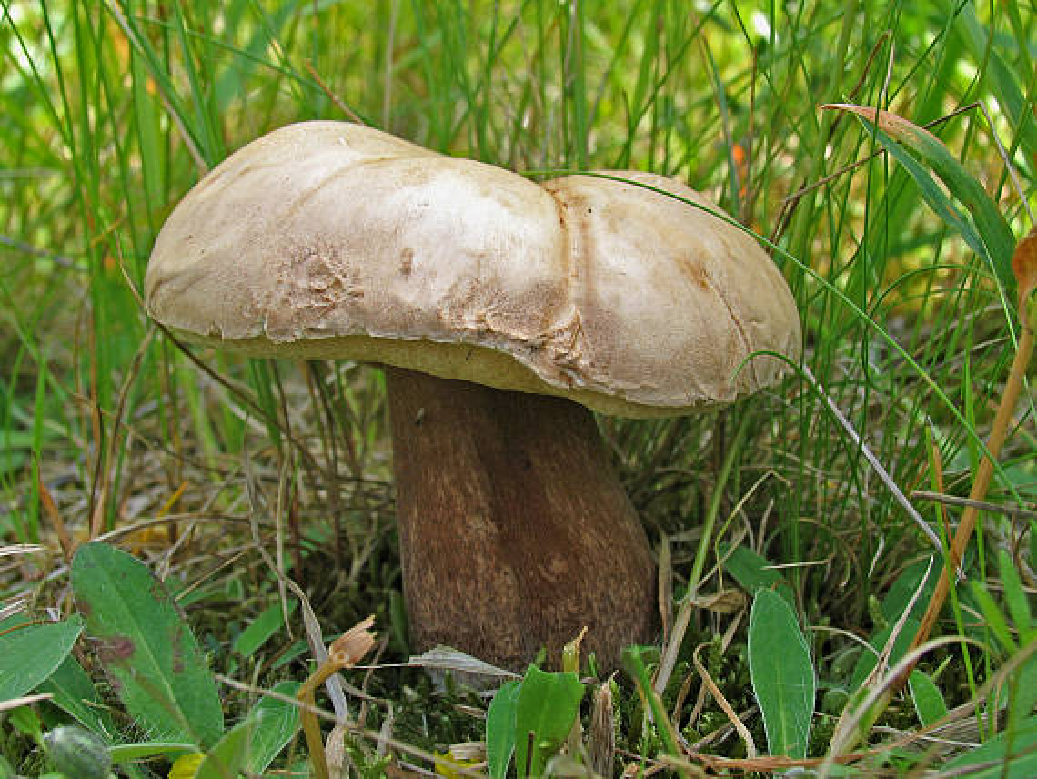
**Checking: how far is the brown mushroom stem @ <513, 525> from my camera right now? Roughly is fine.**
26 cm.

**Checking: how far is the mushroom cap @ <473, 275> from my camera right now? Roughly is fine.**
20 cm.

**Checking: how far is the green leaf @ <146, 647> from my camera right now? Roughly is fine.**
22 cm.

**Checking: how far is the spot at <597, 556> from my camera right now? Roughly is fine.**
26 cm.

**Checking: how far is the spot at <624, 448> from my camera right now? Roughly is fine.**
32 cm.

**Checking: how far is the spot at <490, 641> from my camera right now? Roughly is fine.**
26 cm.

